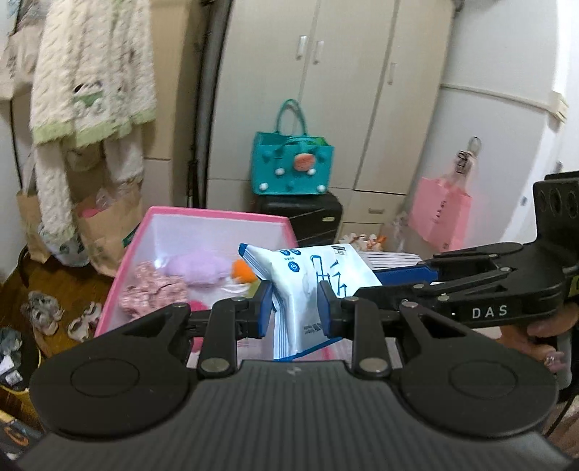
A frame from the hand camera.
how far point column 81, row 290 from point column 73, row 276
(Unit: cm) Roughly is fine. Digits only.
12

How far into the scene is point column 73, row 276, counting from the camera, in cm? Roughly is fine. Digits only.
101

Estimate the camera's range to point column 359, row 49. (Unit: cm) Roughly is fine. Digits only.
91

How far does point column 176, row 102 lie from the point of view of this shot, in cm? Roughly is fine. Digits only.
98

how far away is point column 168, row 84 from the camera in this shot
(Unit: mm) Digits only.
912

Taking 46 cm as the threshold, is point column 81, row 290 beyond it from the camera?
yes

